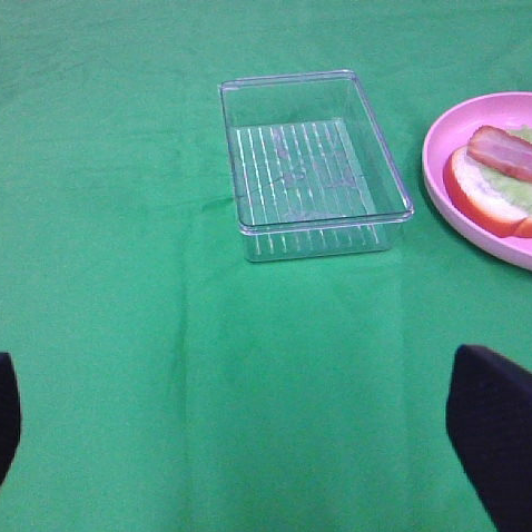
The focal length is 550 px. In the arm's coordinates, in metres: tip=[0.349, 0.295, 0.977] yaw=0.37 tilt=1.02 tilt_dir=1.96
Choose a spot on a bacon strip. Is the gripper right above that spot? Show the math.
Bacon strip: at (522, 160)
Spot straight below the gripper: below the image
Gap right in the image ≈ 0.246 m
Gap up in the image ≈ 0.291 m
Image right, in the arm's axes = (cos(yaw), sin(yaw)) = (cos(0.37), sin(0.37)) = (0.932, 0.362)
Image up, in the arm's axes = (-sin(yaw), cos(yaw)) = (-0.362, 0.932)
Move = gap right · image right + gap up · image up = 0.246 · (0.932, 0.362) + 0.291 · (-0.362, 0.932) = (0.124, 0.360) m
New position = tip + move = (0.349, 0.295) + (0.124, 0.360) = (0.473, 0.655) m
Length of the move = √(0.124² + 0.360²) = 0.381 m
Lined up (within 0.02 m)? 0.381 ≥ 0.02, so no
